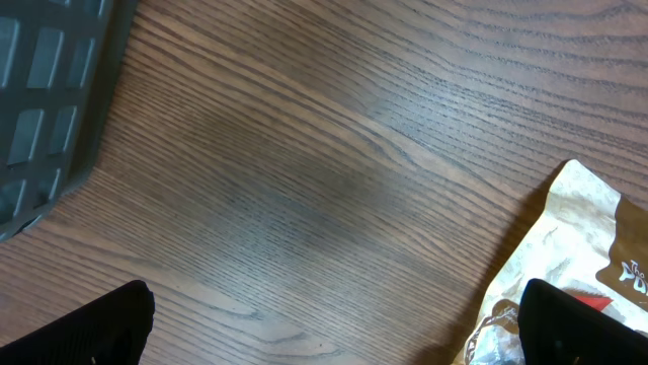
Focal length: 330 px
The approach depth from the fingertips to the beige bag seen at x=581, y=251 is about eighty-three millimetres.
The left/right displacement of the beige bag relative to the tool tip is one hundred fifty millimetres right.
